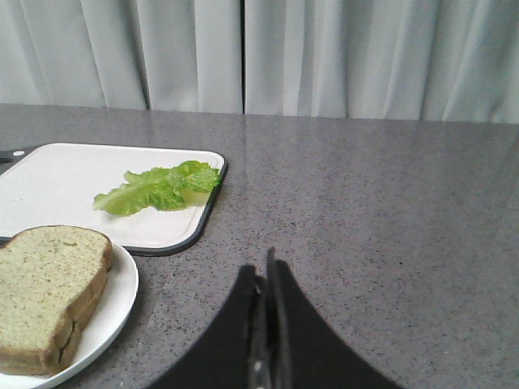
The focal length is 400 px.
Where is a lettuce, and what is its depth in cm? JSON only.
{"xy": [163, 188], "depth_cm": 50.2}
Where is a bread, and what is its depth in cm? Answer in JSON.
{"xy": [54, 267], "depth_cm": 35.8}
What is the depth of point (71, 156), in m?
0.616
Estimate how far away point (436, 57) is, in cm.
70.7
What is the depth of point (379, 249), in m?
0.438
